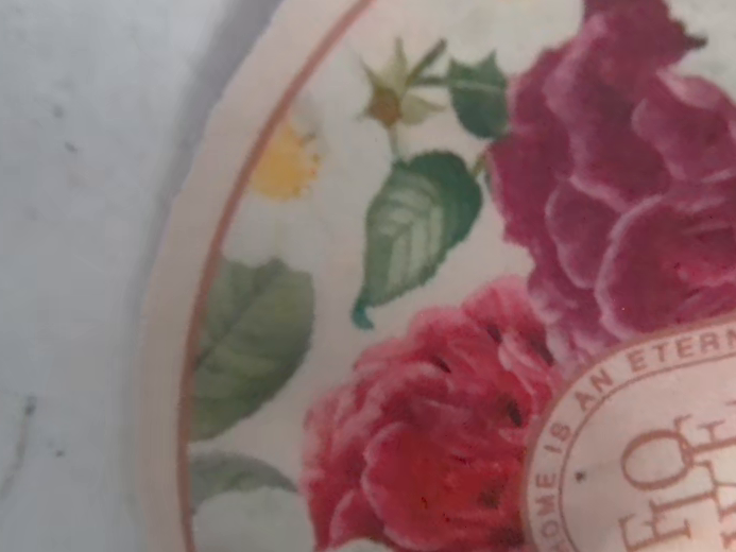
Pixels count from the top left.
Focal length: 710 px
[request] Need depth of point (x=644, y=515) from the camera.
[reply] Around 104 millimeters.
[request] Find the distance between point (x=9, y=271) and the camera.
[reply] Around 99 millimeters.
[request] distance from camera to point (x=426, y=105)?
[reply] Around 94 millimeters.
